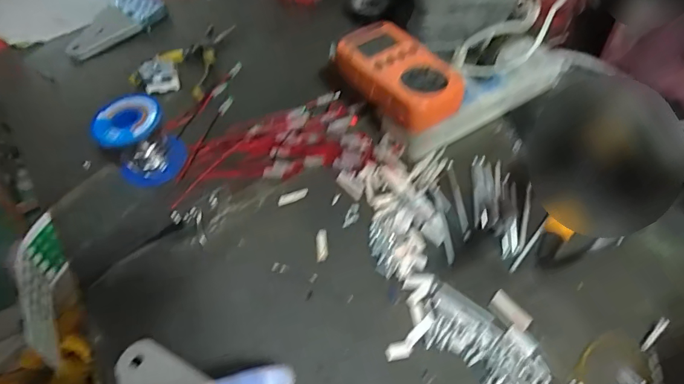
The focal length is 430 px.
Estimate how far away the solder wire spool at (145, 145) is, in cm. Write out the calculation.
Edges: (113, 100), (165, 182)
Physical size ≈ 9.2 cm
Size in pixels = √((165 − 113)² + (182 − 100)²) = 97 px
Depth = focal length × physical size ÷ size in pixels = 430 × 9.2 ÷ 97 = 40.8 cm
